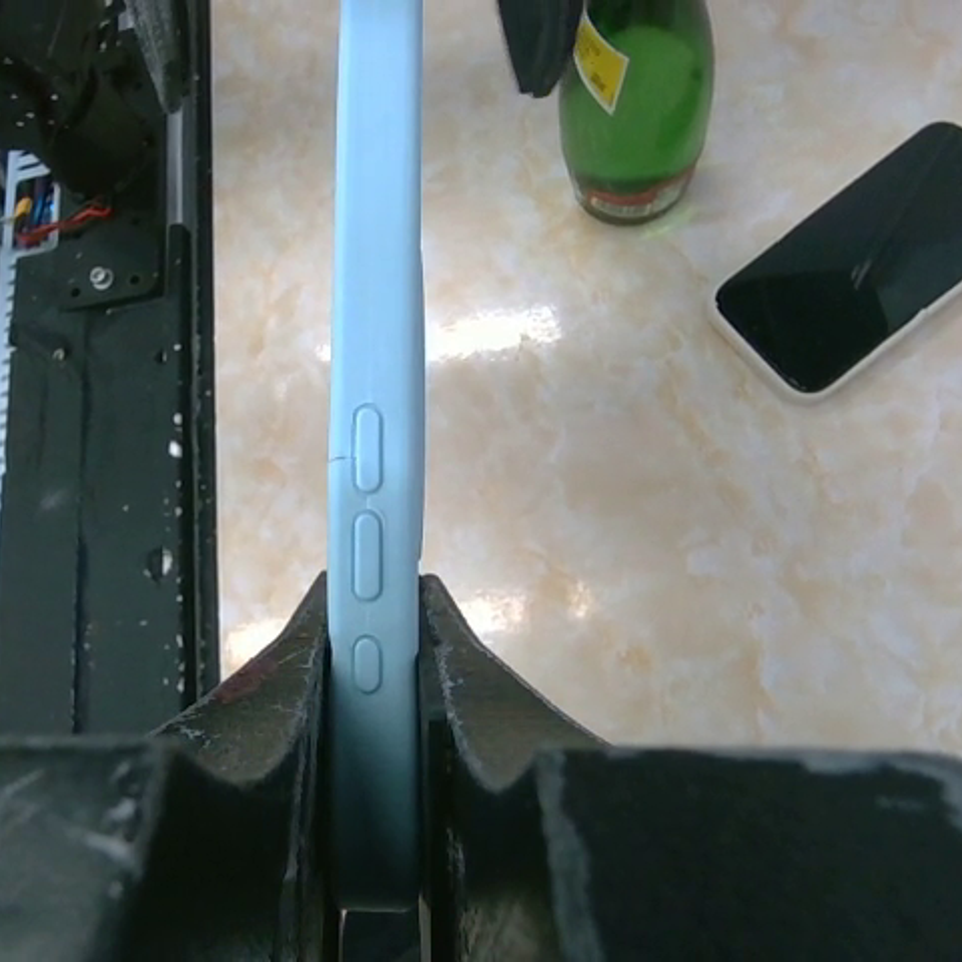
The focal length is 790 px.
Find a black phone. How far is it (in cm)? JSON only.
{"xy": [942, 209], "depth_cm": 36.5}
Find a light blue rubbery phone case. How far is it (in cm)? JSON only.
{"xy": [377, 321], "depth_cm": 10.6}
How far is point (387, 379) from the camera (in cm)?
10.5
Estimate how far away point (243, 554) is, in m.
0.421
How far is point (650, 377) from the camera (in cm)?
39.2
